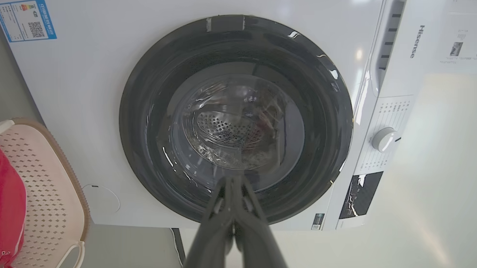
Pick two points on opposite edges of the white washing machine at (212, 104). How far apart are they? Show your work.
Physical span ≈ 86.6 cm
Edges: (37, 104), (412, 104)
Span in the image = 412 - 37 = 375 px
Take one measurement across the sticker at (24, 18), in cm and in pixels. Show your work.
Physical span ≈ 7.1 cm
Edges: (22, 1), (27, 40)
Span in the image = √((27 - 22)² + (40 - 1)²) = 39 px
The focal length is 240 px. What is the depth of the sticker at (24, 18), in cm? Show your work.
Depth = focal length · physical span / span in the image = 240 · 7.1 / 39 = 43.7 cm
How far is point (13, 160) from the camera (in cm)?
46.0
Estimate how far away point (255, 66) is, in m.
0.456
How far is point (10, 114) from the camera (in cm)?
49.8
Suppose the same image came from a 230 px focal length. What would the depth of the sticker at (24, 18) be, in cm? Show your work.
Depth = focal length · physical span / span in the image = 230 · 7.1 / 39 = 41.9 cm
